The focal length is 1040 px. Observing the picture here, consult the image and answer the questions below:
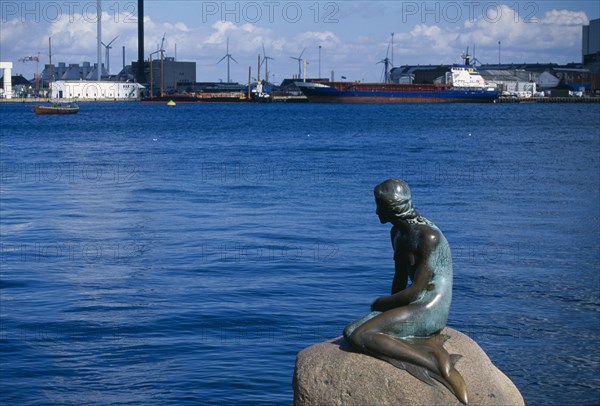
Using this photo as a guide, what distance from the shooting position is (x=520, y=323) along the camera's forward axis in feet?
44.9

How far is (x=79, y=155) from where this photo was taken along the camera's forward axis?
52.4m

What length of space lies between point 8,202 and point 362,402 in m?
24.0

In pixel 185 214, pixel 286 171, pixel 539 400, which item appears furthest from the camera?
pixel 286 171

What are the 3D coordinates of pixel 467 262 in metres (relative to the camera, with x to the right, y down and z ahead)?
(2.93, 1.04, 18.11)

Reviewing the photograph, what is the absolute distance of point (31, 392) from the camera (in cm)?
1088

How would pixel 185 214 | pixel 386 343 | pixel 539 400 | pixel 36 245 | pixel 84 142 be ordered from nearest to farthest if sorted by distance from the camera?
1. pixel 386 343
2. pixel 539 400
3. pixel 36 245
4. pixel 185 214
5. pixel 84 142

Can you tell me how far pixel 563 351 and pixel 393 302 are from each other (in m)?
6.26

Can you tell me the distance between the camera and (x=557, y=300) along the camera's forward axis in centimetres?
1506

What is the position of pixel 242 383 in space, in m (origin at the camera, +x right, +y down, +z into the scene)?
(-0.61, 1.92, 11.01)

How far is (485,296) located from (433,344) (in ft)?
29.2

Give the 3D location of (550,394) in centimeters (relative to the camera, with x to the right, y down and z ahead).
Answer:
(262, 200, 1083)

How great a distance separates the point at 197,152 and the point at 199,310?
40.6 metres

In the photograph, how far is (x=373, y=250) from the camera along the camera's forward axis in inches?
754

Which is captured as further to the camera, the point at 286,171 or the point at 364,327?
the point at 286,171

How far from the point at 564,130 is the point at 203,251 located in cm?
6102

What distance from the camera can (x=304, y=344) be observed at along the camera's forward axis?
12352mm

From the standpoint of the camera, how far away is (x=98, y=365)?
11.7 metres

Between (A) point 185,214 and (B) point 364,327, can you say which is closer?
(B) point 364,327

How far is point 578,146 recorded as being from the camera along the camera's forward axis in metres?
56.7

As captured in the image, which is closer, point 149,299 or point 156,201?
point 149,299

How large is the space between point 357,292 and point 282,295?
1.11 m

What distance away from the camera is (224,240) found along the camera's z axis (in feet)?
67.6
